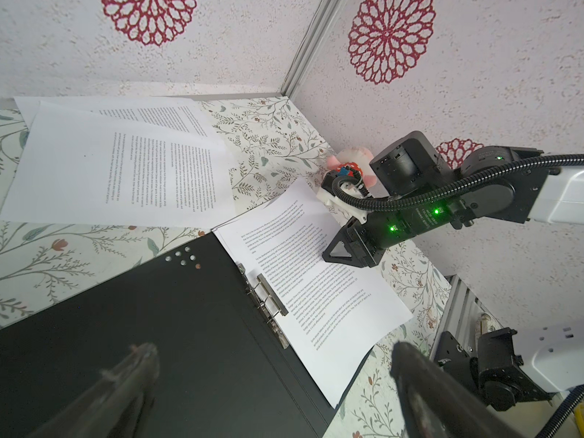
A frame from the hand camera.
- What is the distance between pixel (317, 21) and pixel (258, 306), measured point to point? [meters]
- 0.739m.
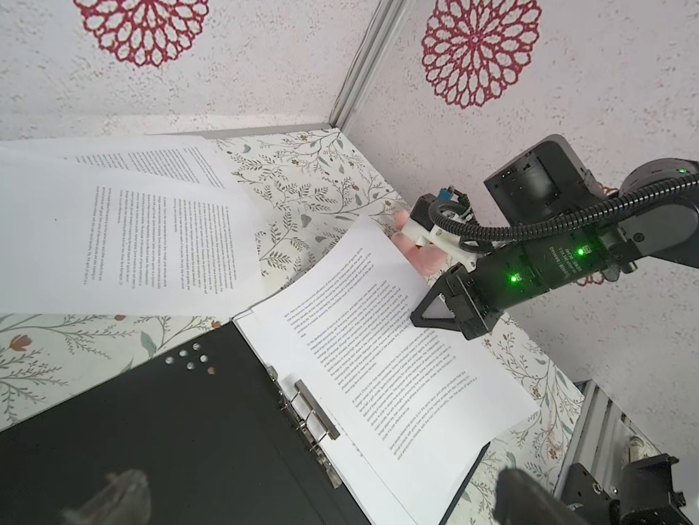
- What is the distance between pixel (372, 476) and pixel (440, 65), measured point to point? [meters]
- 0.691m.
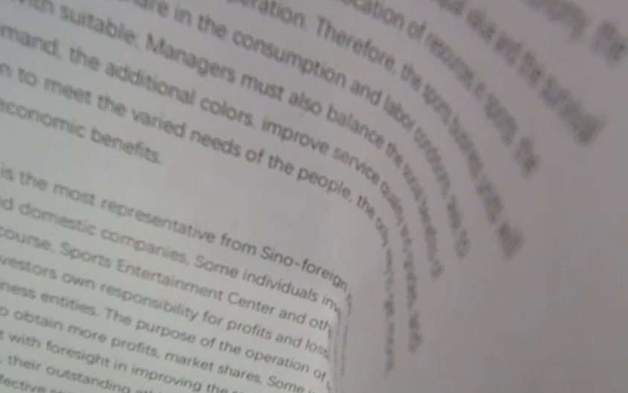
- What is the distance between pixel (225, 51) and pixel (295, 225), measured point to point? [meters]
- 0.036m.
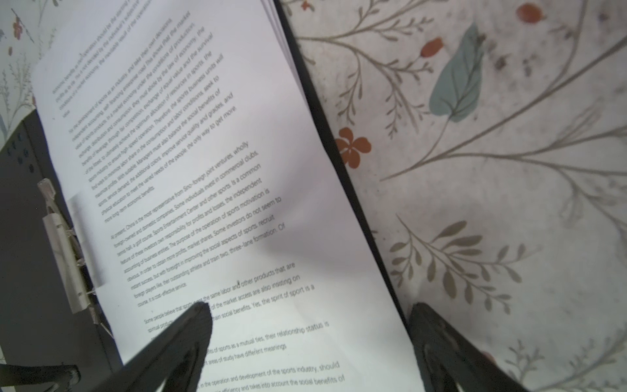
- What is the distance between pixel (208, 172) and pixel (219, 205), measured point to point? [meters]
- 0.019m.
